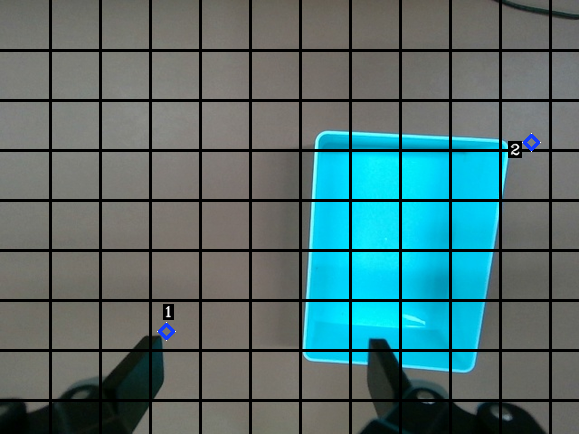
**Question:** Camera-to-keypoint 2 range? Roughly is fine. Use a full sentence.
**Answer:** The range from the camera to keypoint 2 is 20 inches.

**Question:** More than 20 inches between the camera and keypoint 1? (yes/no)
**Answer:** Yes.

